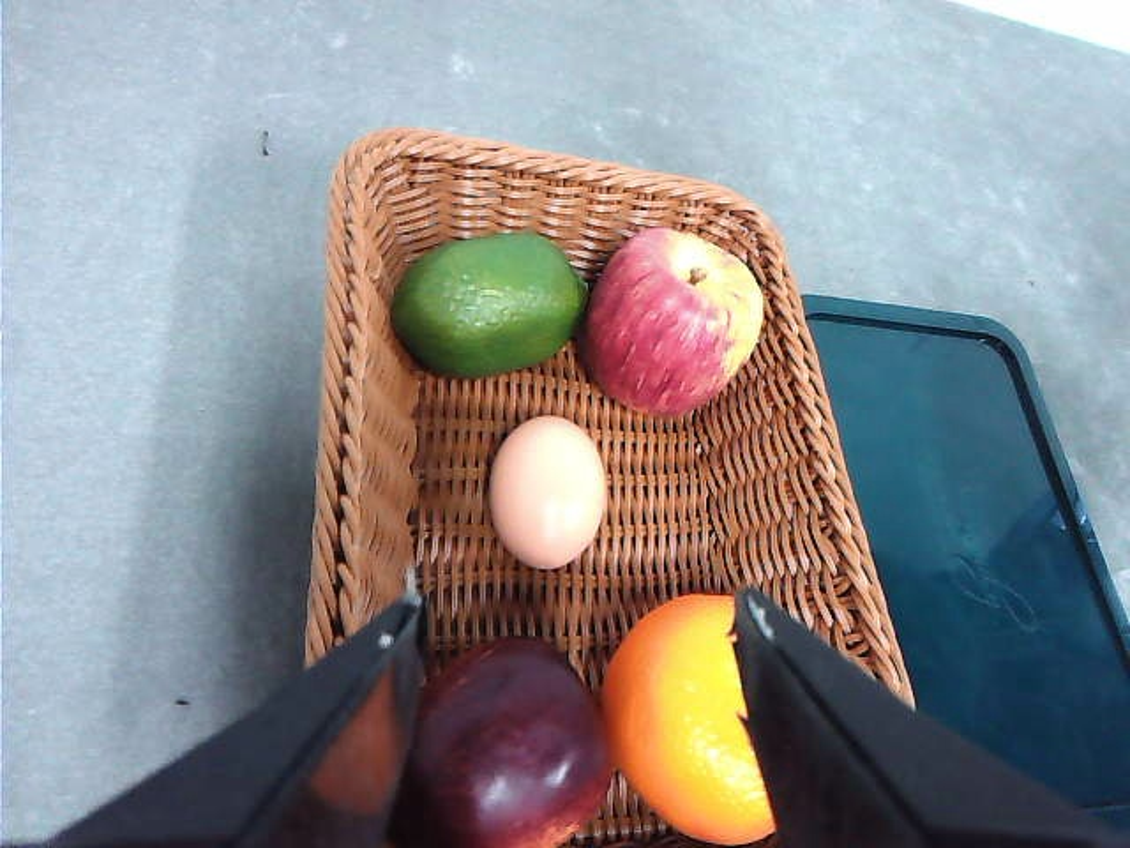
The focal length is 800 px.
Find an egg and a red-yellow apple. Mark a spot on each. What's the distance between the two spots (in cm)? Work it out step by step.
Egg: at (548, 472), depth ≈ 29.3 cm
Red-yellow apple: at (673, 325), depth ≈ 30.7 cm
Gap across the image ≈ 7.3 cm
Depth gap = 30.7 - 29.3 = 1.4 cm
Distance = √(gap across the image² + depth gap²) = √(7.3² + 1.4²) = 7.4 cm
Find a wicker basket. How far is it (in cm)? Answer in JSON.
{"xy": [728, 493], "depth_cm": 34.7}
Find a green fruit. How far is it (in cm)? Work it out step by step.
Position in the image: (491, 304)
Edge pixels: (392, 319), (587, 290)
Span in the image = √((587 - 392)² + (319 - 290)²) = 197 px
Actual span ≈ 8.0 cm
Depth = focal length × actual span / span in the image = 800 × 8.0 / 197 = 32.5 cm
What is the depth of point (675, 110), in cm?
49.4
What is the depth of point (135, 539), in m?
0.285
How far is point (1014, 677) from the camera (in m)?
0.372
